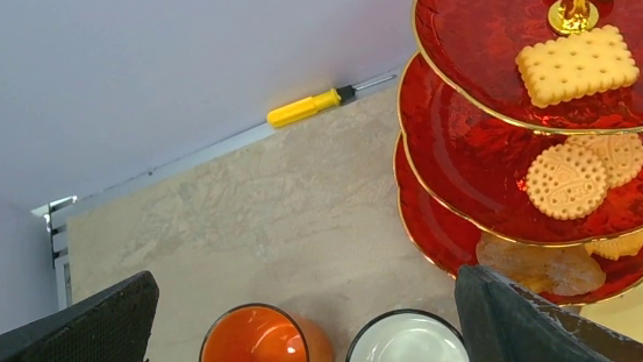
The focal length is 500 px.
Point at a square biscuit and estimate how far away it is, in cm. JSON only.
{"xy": [577, 65], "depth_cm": 22.5}
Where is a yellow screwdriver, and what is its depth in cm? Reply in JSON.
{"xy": [283, 116], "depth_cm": 53.7}
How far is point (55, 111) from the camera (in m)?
0.461
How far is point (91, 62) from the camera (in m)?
0.426
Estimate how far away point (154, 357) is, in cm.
48.2
